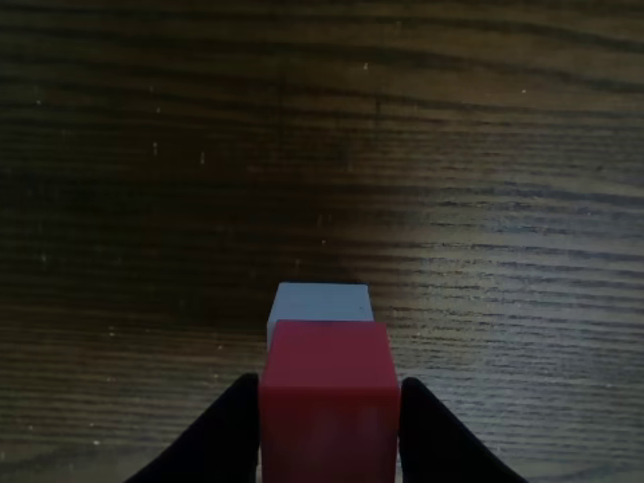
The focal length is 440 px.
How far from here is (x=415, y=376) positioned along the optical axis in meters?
0.135

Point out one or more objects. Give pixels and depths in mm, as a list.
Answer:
- pale cube (322,302): 115 mm
- red cube (330,419): 77 mm

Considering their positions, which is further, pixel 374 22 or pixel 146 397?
pixel 146 397

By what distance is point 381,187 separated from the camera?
12.0cm

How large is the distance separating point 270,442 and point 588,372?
0.107m

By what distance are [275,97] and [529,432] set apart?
130 millimetres

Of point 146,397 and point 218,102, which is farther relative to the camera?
point 146,397

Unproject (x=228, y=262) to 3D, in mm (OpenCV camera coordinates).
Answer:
(-27, 6, 126)

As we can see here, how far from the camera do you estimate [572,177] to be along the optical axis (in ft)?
0.388

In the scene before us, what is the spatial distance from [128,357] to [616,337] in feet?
0.492

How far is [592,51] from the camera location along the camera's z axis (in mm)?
110

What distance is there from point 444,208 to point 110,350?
0.110m

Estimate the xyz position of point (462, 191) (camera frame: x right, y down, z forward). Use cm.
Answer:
(3.9, -1.4, 12.0)

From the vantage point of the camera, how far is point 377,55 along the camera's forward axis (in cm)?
11.2

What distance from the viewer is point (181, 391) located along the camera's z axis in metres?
0.138

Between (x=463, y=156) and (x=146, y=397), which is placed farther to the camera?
(x=146, y=397)

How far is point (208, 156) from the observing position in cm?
11.9

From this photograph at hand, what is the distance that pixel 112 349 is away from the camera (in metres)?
0.135
